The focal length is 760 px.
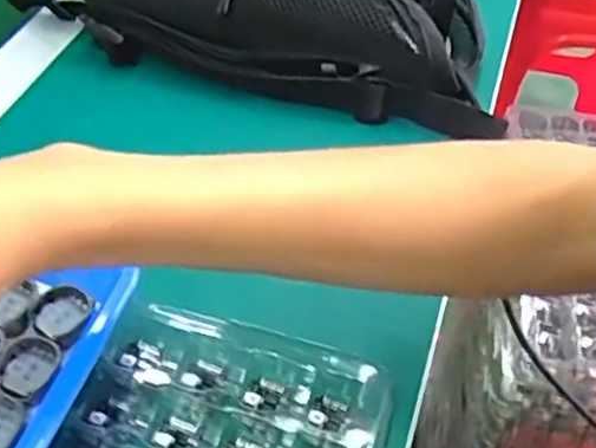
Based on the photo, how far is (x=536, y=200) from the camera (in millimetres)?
302

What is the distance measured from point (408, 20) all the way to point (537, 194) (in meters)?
0.215

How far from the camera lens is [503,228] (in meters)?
0.306

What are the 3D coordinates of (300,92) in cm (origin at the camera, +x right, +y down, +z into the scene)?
(0.2, -8.5, 49.8)

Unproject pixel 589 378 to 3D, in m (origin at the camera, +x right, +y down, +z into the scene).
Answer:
(0.215, 0.114, 0.563)

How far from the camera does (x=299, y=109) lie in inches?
19.99

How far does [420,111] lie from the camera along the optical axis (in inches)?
19.37

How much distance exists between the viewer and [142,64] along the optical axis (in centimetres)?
51.7

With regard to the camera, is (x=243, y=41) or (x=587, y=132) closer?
(x=243, y=41)

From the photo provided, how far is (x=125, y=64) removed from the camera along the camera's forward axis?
520 millimetres

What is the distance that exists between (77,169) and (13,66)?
32.0 cm

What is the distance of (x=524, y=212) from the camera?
30.3cm

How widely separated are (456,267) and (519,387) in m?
0.291

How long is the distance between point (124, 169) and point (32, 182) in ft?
0.114

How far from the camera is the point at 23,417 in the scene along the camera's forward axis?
315 mm

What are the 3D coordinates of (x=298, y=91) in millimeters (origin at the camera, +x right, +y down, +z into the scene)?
(0, -86, 498)

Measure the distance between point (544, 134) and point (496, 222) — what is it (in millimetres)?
484

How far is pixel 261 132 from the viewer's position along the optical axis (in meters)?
0.533

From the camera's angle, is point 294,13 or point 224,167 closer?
point 224,167

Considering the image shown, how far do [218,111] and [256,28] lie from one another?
6.2cm

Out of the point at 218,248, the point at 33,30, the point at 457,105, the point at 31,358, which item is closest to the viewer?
the point at 218,248

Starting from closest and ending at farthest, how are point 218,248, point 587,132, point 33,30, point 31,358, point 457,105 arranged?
1. point 218,248
2. point 31,358
3. point 457,105
4. point 33,30
5. point 587,132

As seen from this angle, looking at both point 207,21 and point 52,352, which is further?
point 207,21
